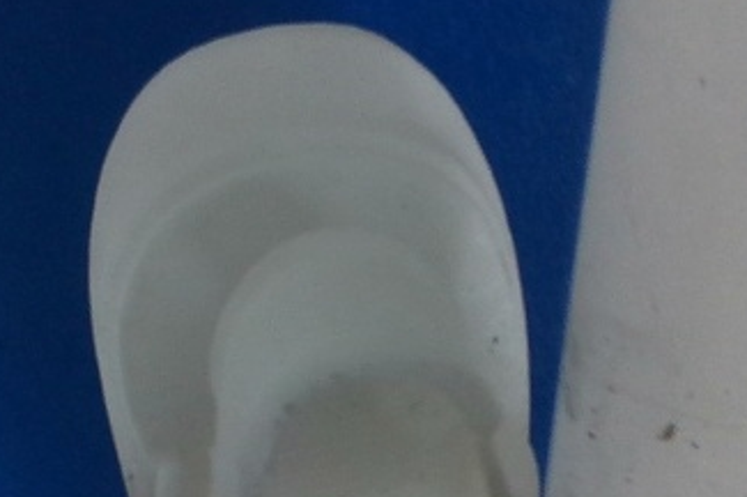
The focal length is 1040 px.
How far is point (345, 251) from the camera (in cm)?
14.0
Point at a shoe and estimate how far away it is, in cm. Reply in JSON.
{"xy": [306, 302], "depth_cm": 13.4}
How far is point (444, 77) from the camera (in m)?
0.145
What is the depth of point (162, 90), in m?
0.147
